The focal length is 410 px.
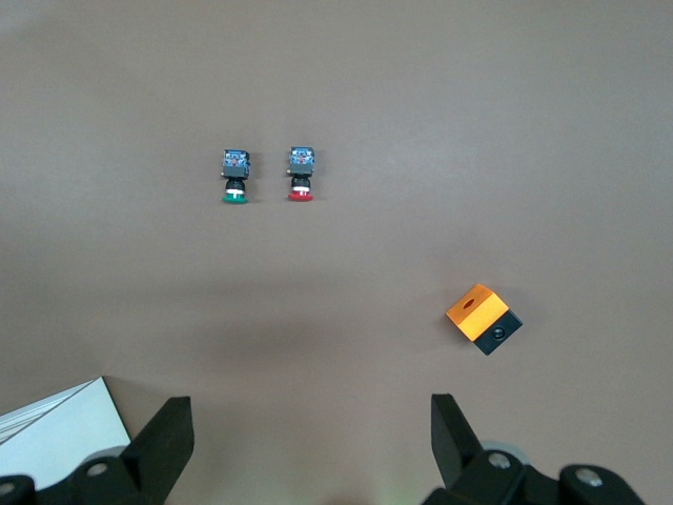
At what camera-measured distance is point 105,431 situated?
640mm

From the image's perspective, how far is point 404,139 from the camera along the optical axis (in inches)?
24.96

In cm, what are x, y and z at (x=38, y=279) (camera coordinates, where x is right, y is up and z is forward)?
(-50.0, -4.2, 67.0)

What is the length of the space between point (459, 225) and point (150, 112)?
519 millimetres

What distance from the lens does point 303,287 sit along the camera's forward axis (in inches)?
26.14

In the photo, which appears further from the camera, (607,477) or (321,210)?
(321,210)

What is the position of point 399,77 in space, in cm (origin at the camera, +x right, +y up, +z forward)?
(9.2, 27.2, 62.3)

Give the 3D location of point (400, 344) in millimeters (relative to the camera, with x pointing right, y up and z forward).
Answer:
(101, -149, 672)

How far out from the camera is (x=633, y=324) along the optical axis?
66.0cm

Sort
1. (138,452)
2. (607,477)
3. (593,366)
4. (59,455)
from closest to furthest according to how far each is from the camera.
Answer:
1. (607,477)
2. (138,452)
3. (59,455)
4. (593,366)

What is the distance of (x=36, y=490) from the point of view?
0.104 metres

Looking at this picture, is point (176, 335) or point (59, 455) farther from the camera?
point (176, 335)

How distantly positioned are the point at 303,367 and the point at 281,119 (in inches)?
15.89

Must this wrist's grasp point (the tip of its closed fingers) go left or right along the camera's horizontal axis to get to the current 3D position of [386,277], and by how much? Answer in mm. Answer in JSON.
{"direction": "right", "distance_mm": 88}

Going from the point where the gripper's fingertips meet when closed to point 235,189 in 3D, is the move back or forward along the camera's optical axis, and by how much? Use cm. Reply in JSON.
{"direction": "forward", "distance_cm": 45.6}

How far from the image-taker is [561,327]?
66.3cm

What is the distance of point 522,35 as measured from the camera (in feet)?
2.008

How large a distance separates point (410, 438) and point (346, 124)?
53.0 cm

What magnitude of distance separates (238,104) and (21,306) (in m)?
0.496

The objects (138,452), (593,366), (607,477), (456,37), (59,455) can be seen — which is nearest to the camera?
(607,477)

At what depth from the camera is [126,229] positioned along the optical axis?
659mm

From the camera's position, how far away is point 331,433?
2.270 feet

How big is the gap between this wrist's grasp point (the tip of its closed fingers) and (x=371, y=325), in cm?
51.3

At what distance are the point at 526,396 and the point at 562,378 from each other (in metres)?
0.066

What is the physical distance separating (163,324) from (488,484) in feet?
2.191

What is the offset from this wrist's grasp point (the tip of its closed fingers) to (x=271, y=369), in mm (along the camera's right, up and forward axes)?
(-101, -134, 516)

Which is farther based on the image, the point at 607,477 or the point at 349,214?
the point at 349,214
